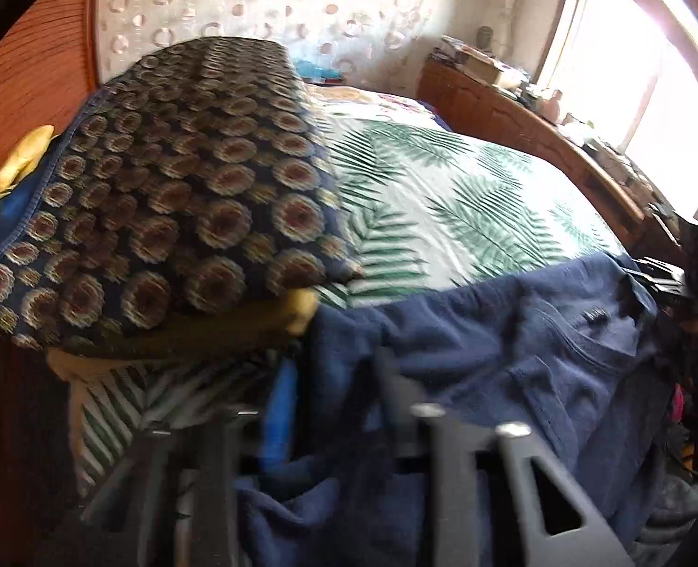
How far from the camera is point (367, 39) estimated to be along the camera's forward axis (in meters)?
1.45

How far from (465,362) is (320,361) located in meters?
0.07

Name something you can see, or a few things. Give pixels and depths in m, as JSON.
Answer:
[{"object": "navy garment", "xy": [504, 346], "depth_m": 0.141}]

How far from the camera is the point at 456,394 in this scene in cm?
12.3

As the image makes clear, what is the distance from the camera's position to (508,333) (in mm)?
147

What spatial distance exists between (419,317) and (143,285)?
4.82 inches

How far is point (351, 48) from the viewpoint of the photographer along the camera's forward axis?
1.49 metres

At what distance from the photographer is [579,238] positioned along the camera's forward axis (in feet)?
0.88

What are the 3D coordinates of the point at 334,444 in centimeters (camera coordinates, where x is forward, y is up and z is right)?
(10.3, -6.4, -0.5)

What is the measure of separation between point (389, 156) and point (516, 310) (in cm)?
18.4

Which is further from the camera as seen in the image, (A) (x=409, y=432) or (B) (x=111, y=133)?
(B) (x=111, y=133)

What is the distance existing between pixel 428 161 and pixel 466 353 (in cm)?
21.4

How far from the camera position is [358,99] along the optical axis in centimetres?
112.8

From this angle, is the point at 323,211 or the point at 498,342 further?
the point at 498,342

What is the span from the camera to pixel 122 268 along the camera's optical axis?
0.07 m

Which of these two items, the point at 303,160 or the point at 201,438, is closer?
the point at 201,438

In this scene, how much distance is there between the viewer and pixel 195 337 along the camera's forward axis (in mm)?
98

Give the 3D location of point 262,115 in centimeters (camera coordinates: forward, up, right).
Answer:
(12.7, 8.7, -4.3)
